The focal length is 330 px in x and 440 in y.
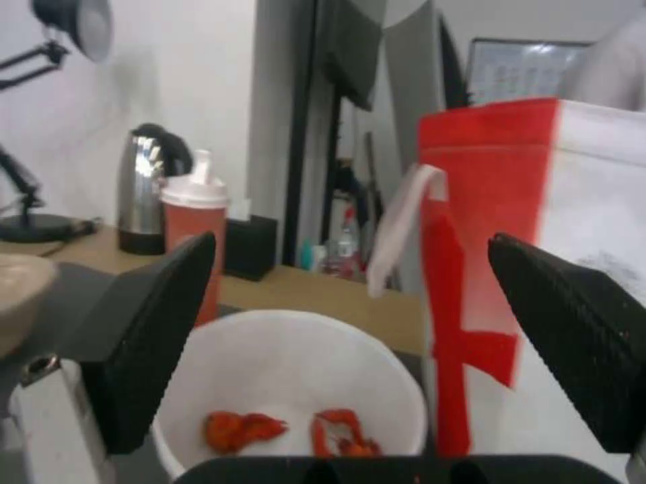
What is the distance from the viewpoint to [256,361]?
37.2 centimetres

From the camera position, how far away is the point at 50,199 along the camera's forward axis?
3.003ft

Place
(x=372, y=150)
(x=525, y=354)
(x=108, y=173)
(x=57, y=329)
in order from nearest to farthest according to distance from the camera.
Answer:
(x=525, y=354)
(x=57, y=329)
(x=108, y=173)
(x=372, y=150)

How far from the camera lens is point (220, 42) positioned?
2.660ft

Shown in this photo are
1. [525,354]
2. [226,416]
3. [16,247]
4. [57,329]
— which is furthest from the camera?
[16,247]

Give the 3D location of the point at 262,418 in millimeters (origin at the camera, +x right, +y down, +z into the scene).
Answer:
(-64, 136, 337)

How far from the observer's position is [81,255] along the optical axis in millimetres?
692

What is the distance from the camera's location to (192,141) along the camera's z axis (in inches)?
33.49

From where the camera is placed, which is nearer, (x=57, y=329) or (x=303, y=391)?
(x=303, y=391)

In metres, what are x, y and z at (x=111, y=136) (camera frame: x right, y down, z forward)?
(-0.571, -0.215, 0.868)

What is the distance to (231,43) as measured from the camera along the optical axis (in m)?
0.818

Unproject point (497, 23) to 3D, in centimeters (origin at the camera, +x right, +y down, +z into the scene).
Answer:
(133.9, -127.4, 250.8)

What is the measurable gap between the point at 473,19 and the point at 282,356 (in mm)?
2838

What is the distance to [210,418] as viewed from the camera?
32.5cm

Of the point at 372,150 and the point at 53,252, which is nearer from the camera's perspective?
the point at 53,252

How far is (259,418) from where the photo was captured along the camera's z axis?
1.104 ft

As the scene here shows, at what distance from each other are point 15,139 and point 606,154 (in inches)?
49.87

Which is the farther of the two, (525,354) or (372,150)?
(372,150)

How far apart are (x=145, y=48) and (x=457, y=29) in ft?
8.046

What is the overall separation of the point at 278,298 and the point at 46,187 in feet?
2.445

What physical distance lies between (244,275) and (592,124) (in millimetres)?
670

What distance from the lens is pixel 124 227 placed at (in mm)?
743

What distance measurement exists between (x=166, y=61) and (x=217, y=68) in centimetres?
13.4
